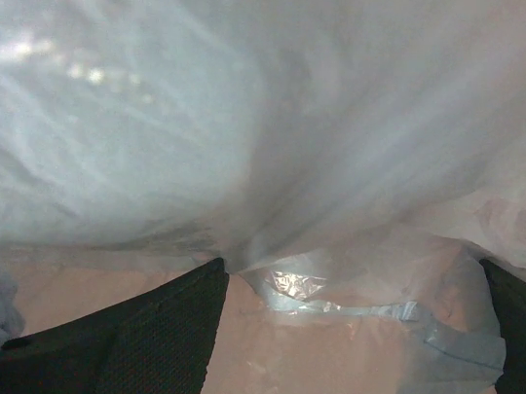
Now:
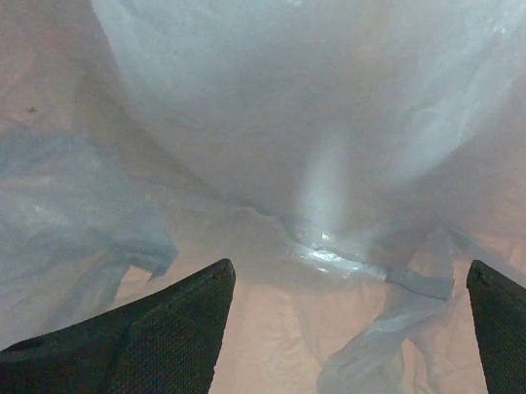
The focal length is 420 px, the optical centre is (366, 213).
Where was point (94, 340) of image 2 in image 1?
on the gripper
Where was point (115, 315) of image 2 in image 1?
on the gripper
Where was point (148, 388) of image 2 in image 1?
on the gripper
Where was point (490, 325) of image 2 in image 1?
on the gripper
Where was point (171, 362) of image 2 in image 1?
on the gripper
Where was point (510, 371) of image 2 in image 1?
on the gripper
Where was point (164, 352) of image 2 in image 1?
on the gripper
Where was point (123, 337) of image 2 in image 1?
on the gripper
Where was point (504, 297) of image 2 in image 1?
on the gripper
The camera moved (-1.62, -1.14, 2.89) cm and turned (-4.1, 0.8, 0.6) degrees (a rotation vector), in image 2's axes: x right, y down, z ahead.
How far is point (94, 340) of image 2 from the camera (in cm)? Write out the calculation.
In image 1: it moves with the camera, so can't triangulate
Depth ≈ 7.6 cm
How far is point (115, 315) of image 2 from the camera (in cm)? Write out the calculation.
In image 1: it moves with the camera, so can't triangulate
Depth ≈ 9.3 cm
